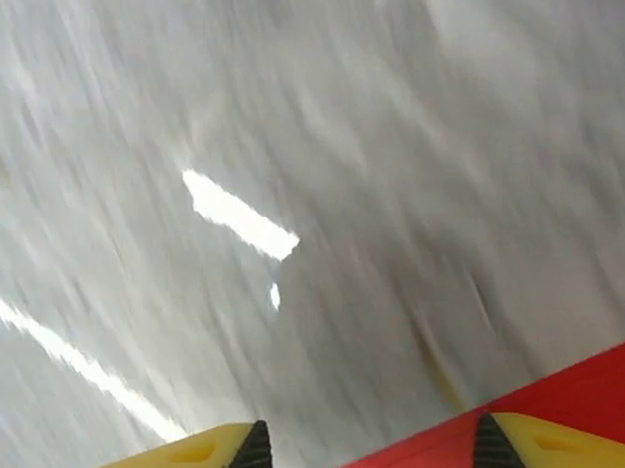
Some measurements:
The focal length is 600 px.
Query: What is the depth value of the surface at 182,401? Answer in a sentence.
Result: The camera is 0.112 m from the surface at 182,401.
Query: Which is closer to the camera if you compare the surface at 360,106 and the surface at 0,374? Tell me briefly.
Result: the surface at 360,106
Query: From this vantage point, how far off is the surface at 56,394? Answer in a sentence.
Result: The surface at 56,394 sits about 0.122 m away.
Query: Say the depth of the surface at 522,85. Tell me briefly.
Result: Maybe 0.077 m.
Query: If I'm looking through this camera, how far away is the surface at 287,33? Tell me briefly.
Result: 0.086 m, roughly.
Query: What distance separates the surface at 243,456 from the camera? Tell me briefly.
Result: Somewhere near 0.080 m.
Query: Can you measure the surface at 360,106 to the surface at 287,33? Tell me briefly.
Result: approx 0.015 m
